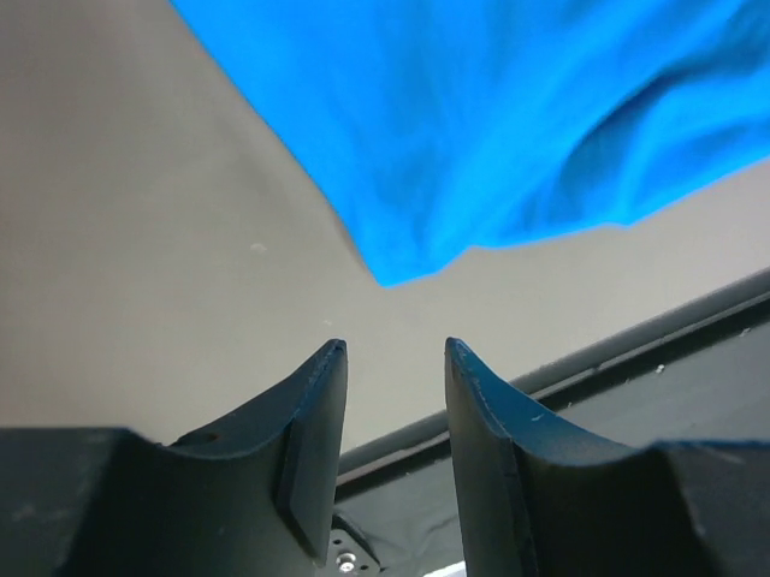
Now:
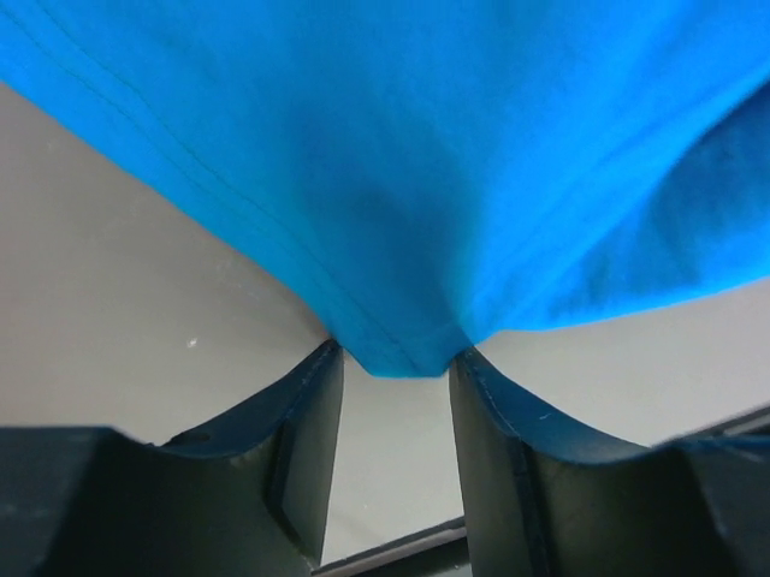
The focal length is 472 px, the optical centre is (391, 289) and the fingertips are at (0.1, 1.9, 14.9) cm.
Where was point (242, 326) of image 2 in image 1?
[297, 237]
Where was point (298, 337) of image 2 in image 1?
[335, 249]
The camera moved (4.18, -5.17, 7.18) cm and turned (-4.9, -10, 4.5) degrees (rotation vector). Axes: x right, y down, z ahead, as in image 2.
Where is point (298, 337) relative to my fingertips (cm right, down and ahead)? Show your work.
Same point in image 1: (335, 249)
Lens distortion: small
Corrected for the turn = (335, 249) rotated by (4.9, 10, -4.5) degrees = (413, 210)
Parallax in y = 210 - 337 = -127 px
Pixels from centre = 210 - 289 = -79 px
Depth = (focal length * move down - pixels from centre * move ahead) / parallax = (472 * (-5.17) - (-79) * 7.18) / (-127) = (-2440.24 - (-567.22)) / (-127) = -1873.02 / (-127) = 14.7 cm
Right of the camera = (x - centre x) * depth / focal length = (298 - 391) * 14.7 / 472 = -2.9 cm
Down from the camera = (y - centre y) * depth / focal length = (337 - 289) * 14.7 / 472 = 1.5 cm
From the fingertips = (right, down, depth) - fingertips = (-2.9, 1.5, 14.7) - (0.1, 1.9, 14.9) = (-3.0, -0.4, -0.2) cm
Would the fingertips close on that exact spot? maybe
